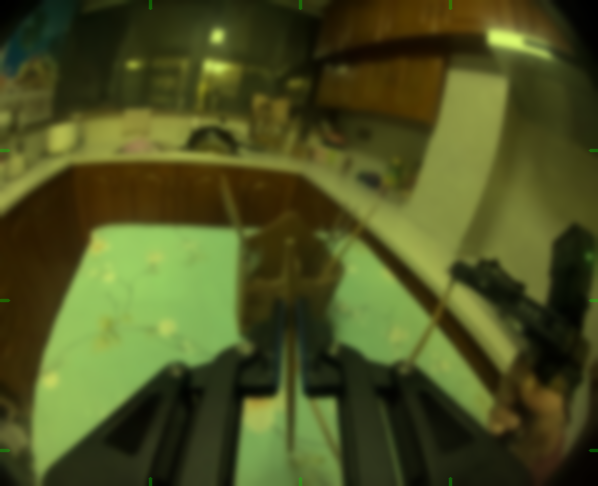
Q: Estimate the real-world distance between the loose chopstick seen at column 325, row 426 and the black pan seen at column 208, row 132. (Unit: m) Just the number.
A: 1.402
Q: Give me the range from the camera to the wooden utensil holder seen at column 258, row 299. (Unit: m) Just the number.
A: 0.308
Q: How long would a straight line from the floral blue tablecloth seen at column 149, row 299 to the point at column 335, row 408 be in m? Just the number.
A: 0.350
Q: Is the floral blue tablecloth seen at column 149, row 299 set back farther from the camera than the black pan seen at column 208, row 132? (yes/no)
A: No
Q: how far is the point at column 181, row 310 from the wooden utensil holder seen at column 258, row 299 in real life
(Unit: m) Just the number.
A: 0.152
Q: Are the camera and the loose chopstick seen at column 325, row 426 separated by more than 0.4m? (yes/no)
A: No
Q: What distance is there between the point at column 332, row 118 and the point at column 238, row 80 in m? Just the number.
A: 0.916
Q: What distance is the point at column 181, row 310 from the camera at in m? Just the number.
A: 0.352
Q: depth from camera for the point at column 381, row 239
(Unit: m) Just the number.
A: 0.734
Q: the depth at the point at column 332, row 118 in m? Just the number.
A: 1.883
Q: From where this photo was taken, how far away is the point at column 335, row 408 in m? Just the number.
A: 0.260
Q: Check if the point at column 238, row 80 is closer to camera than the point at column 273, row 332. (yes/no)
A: No
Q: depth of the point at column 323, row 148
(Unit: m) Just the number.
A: 1.579
